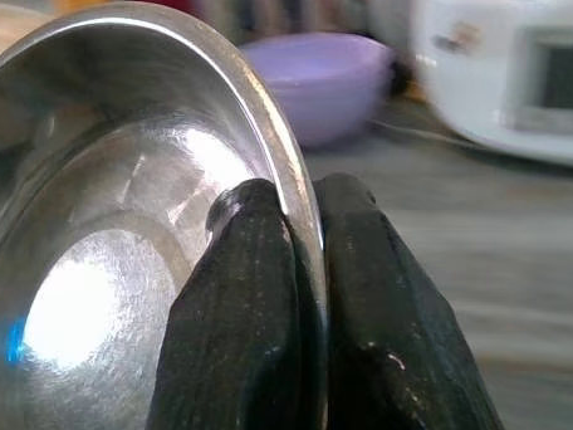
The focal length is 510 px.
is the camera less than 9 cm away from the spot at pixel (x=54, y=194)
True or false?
False.

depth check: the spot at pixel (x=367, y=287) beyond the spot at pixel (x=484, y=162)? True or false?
False.

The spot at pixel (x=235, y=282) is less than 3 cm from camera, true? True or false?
False.

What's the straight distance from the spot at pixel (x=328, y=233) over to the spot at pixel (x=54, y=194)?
11.5 cm.

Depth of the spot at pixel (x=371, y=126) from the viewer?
40.2 cm.

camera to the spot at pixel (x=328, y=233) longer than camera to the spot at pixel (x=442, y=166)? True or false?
False.

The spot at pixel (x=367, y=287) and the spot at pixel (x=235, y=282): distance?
1.7 cm.

